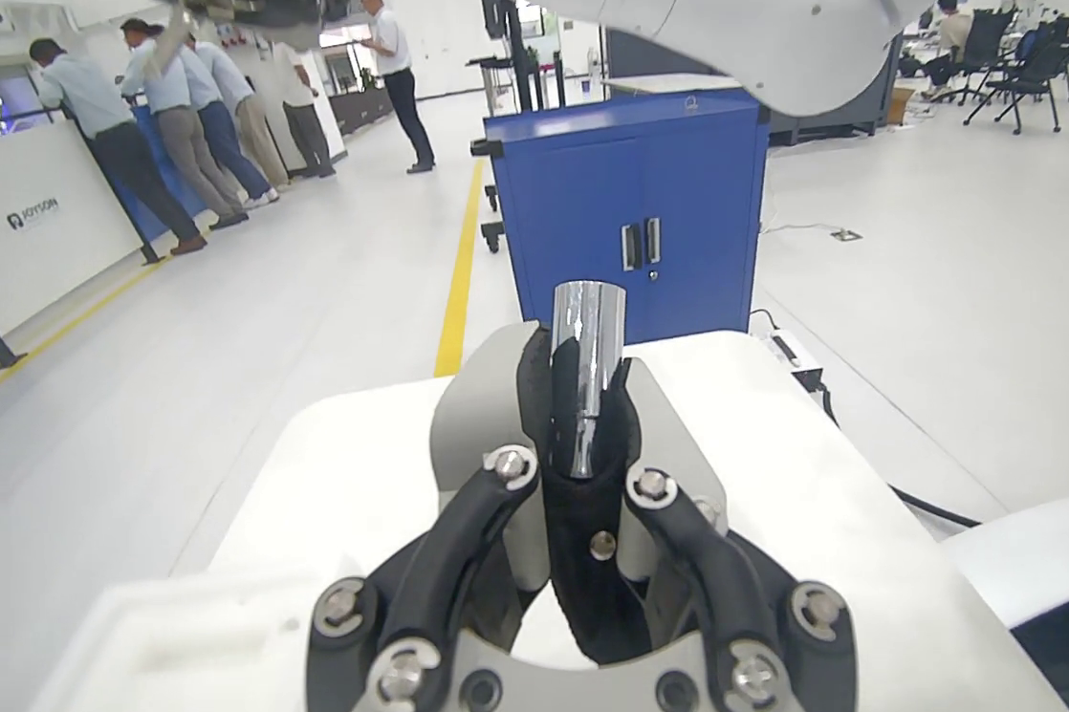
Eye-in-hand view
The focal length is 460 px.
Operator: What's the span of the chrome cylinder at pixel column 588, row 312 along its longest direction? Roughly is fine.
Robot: around 5 centimeters
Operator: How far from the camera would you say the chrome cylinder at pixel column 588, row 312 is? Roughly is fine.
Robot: around 12 centimeters
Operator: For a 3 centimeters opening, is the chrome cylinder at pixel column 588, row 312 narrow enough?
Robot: yes
